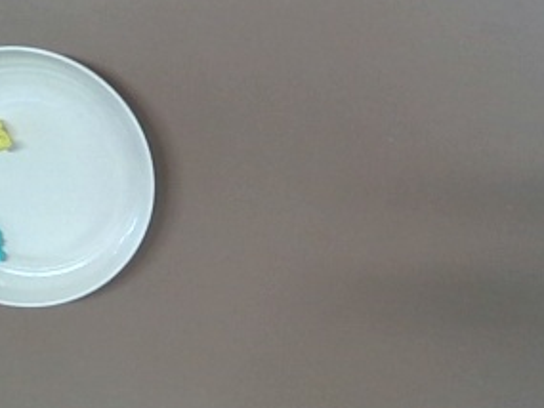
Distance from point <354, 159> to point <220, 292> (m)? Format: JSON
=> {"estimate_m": 0.150}
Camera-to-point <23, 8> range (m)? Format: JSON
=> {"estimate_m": 0.531}
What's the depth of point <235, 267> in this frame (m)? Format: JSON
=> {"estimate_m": 0.590}
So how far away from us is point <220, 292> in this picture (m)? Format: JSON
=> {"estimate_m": 0.595}
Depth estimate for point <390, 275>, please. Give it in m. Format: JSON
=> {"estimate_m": 0.594}
